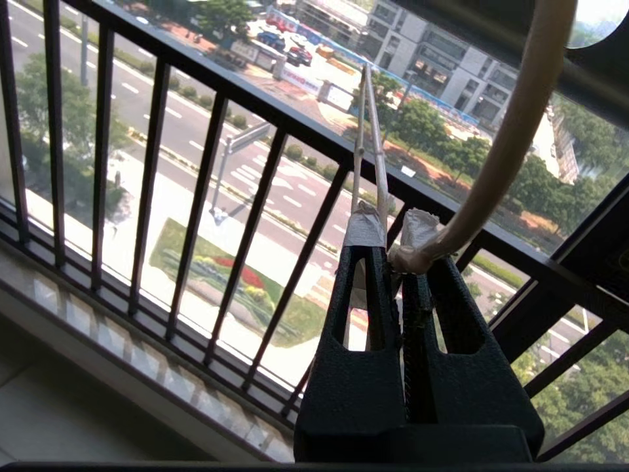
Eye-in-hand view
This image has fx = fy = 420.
what is distance of the spot at (x=31, y=426) to the camera
a. 2.17 m
b. 1.27 m
c. 3.70 m
d. 0.74 m
=> b
What's the depth of the spot at (x=111, y=188) in this frame?
a. 1.17 m
b. 0.37 m
c. 0.80 m
d. 0.54 m
=> a
In this picture, how far from the camera is the spot at (x=90, y=379)?
a. 2.22 m
b. 1.39 m
=> b
What depth does the camera see the spot at (x=42, y=237) at?
a. 1.41 m
b. 0.98 m
=> a
